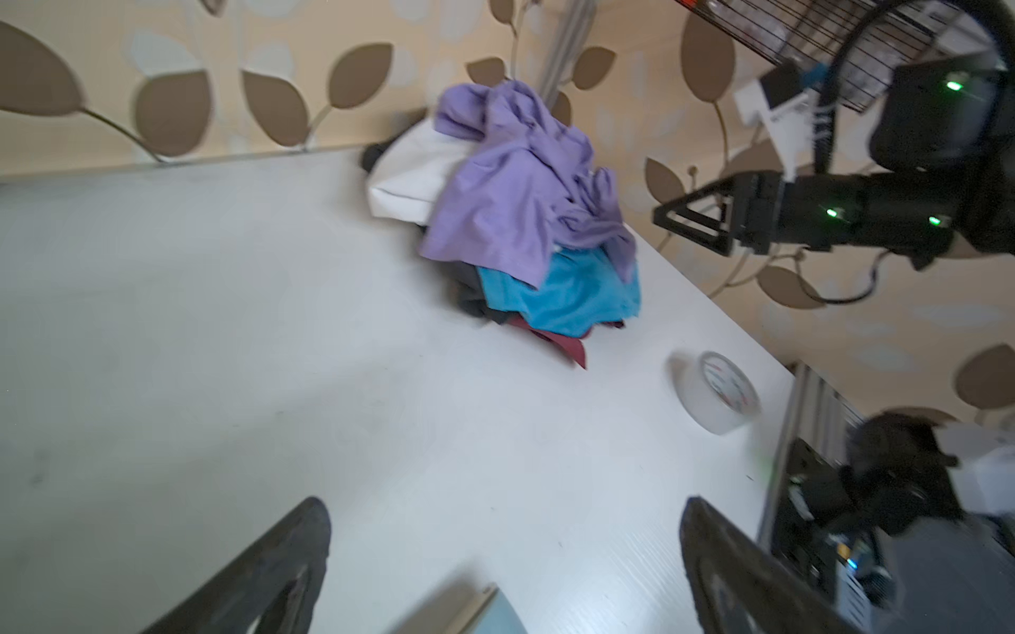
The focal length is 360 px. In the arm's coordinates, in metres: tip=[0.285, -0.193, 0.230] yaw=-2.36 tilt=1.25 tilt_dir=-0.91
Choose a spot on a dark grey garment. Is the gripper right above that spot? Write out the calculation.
Dark grey garment: pixel (467, 286)
Where the gripper would land: (394, 616)
Gap right in the image ≈ 0.019 m
Gap up in the image ≈ 0.277 m
Image right, in the arm's axes = (cos(yaw), sin(yaw)) = (cos(-2.36), sin(-2.36)) = (-0.710, -0.704)
Image up, in the arm's axes = (-sin(yaw), cos(yaw)) = (0.704, -0.710)
Move = gap right · image right + gap up · image up = 0.019 · (-0.710, -0.704) + 0.277 · (0.704, -0.710) = (0.182, -0.210) m
New position = tip + move = (0.285, -0.193) + (0.182, -0.210) = (0.467, -0.403) m
Distance to move = √(0.182² + (-0.210)²) = 0.278 m
Lined up (within 0.02 m)? 0.278 ≥ 0.02, so no
